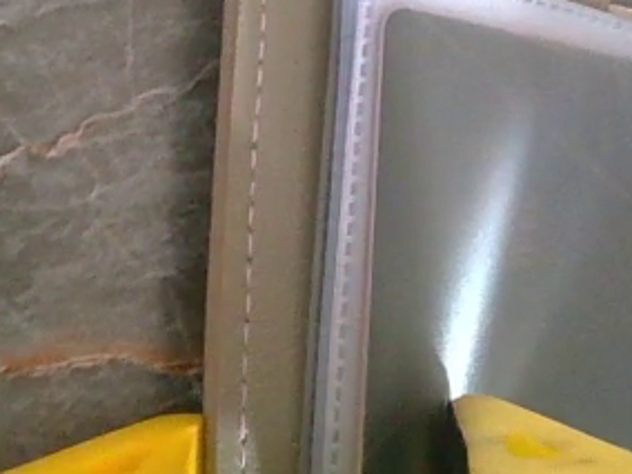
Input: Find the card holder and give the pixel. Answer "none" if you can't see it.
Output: (270,261)
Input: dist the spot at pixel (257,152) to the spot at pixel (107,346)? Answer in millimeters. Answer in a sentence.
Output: It's about 26 millimetres.
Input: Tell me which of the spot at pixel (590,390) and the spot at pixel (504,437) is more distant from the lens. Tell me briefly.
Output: Probably the spot at pixel (590,390).
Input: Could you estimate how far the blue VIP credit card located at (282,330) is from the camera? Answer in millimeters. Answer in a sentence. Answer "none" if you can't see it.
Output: none
